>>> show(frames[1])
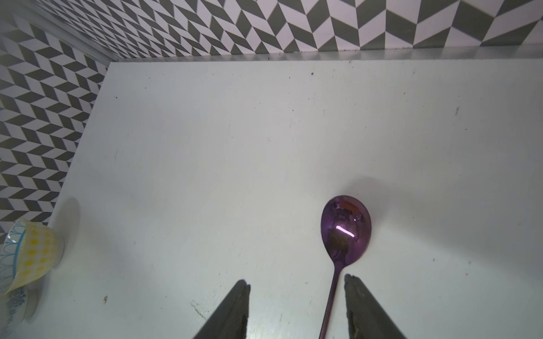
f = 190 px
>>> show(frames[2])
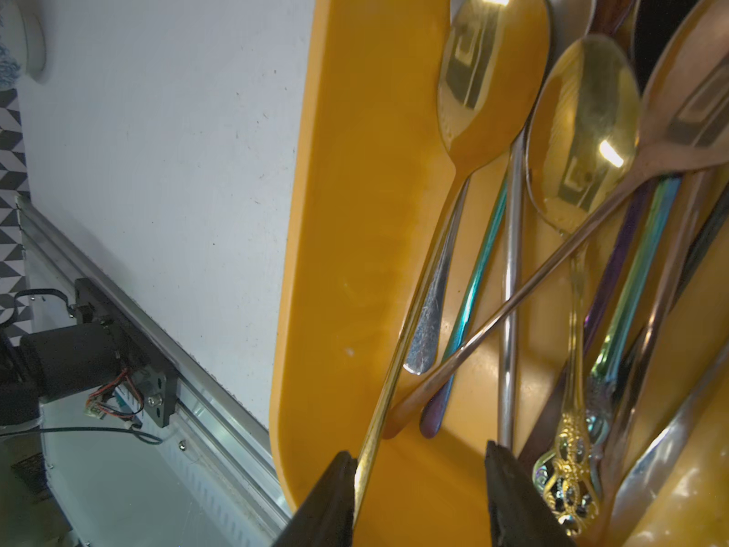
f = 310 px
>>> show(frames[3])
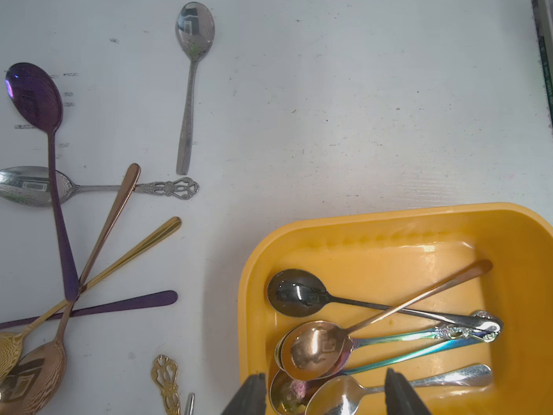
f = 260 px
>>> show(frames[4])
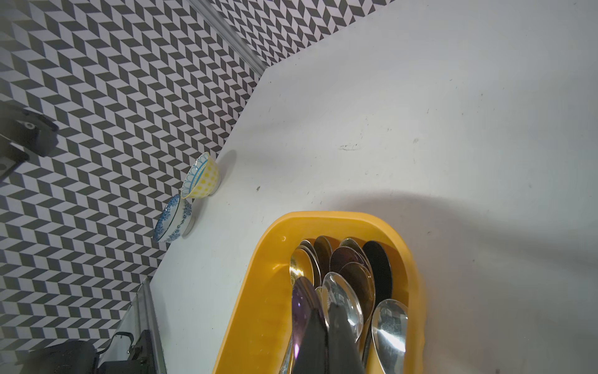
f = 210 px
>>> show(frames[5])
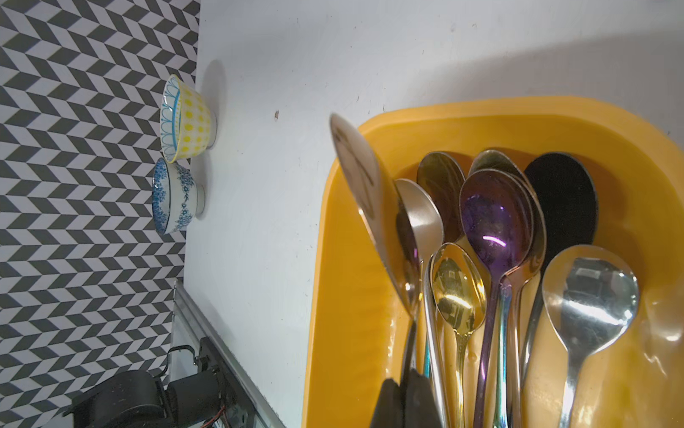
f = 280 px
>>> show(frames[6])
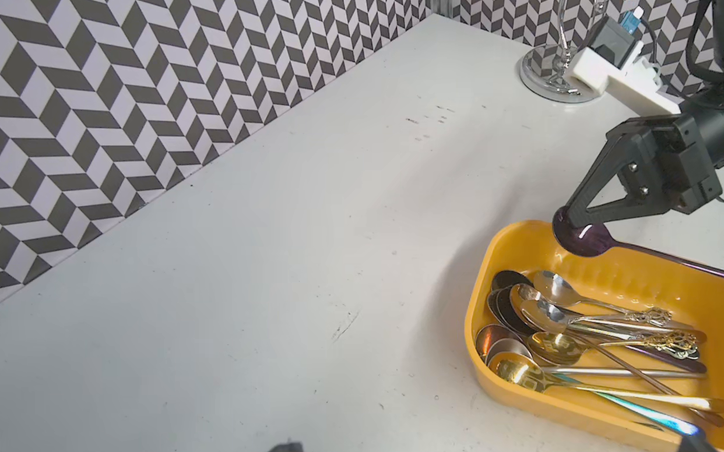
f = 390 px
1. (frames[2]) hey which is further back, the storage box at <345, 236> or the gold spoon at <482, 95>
Farther: the storage box
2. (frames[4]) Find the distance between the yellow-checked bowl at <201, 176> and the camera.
Roughly 47.3 cm from the viewpoint.
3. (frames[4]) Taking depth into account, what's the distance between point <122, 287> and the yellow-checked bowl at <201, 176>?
Straight line: 39.7 cm.
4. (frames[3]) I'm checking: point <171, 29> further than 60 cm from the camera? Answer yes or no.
no
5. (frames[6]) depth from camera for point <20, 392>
Approximately 41.8 cm.
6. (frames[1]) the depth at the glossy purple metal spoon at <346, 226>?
15.3 cm from the camera.
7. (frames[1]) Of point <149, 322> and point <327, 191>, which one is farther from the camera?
Point <149, 322> is deeper.
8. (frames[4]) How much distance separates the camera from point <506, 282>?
Estimated at 13.7 cm.
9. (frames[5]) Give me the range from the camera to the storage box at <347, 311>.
19.0 cm, roughly.
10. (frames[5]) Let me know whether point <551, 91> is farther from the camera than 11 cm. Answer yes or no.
yes
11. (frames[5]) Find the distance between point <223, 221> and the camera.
Estimated at 44.9 cm.
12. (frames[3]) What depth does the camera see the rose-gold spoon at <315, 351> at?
Roughly 19.9 cm.
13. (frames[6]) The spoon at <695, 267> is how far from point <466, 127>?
That's roughly 34.4 cm.
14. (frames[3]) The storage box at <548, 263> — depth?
The storage box at <548, 263> sits about 18.0 cm away.
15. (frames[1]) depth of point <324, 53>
Roughly 22.4 cm from the viewpoint.
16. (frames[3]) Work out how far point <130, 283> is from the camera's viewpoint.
It's 25.7 cm away.
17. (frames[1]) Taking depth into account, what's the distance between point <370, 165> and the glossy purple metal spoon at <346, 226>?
Approximately 5.9 cm.
